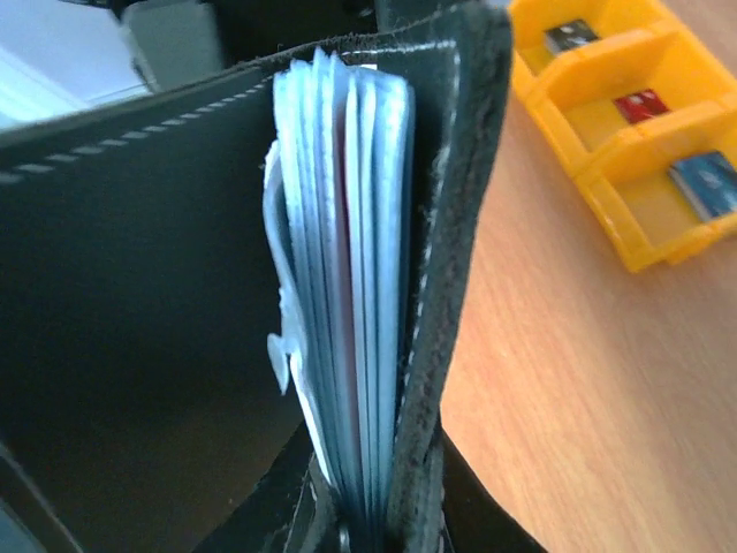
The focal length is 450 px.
Which one is closer to the lens, the point at x=577, y=50 or the point at x=594, y=381, in this image? The point at x=594, y=381 is nearer the lens.
Estimate depth: the point at x=659, y=536. The depth is 37.3 centimetres.
Depth-wise, the point at x=699, y=222 or the point at x=653, y=97: which comes first? The nearer one is the point at x=699, y=222.
Find the real distance, not the image one, between the point at x=609, y=242 and the point at x=577, y=50. About 21.9 centimetres, straight-line.
I need the actual distance from the point at x=480, y=400 to the point at x=594, y=381, not the on-screen one. Approximately 11.0 centimetres.
